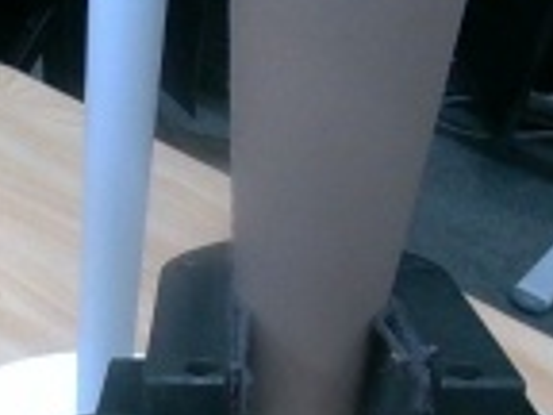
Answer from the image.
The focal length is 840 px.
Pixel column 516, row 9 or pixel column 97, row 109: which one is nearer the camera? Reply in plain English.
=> Going with pixel column 97, row 109.
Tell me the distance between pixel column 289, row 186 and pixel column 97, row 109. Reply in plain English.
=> Best guess: 15.1 centimeters.
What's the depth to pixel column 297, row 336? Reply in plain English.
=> The depth is 8.5 centimeters.
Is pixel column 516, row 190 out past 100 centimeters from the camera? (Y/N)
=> Y.
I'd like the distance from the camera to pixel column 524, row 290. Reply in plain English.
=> Somewhere near 148.7 centimeters.
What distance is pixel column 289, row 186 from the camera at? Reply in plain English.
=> Somewhere near 7.6 centimeters.
